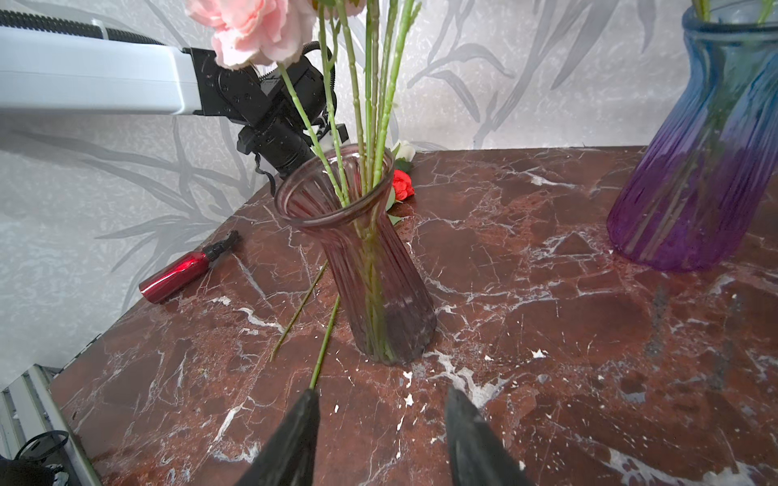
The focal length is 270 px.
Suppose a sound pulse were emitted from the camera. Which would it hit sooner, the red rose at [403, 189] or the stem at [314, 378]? the stem
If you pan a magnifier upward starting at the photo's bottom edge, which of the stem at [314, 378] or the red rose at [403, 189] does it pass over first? the stem
